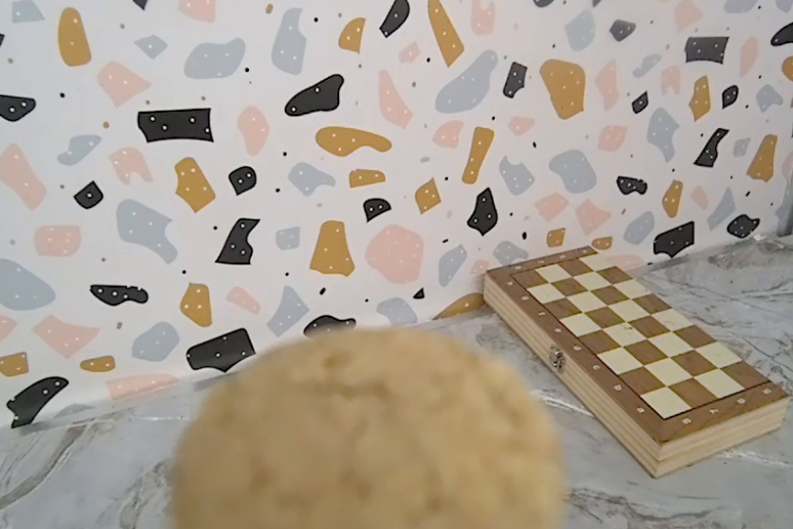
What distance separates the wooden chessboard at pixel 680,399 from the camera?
50.8 centimeters

